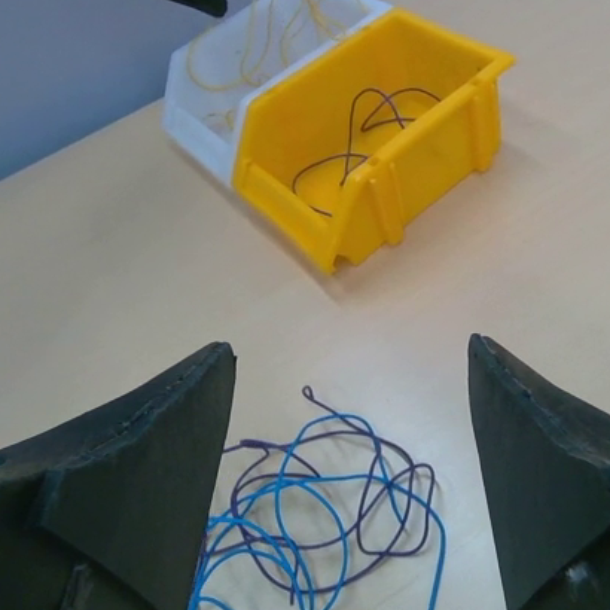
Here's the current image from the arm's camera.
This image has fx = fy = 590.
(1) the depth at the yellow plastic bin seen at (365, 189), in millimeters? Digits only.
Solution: 345
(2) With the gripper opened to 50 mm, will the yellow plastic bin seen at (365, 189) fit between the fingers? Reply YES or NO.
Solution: NO
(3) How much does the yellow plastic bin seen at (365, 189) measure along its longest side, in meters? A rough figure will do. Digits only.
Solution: 0.18
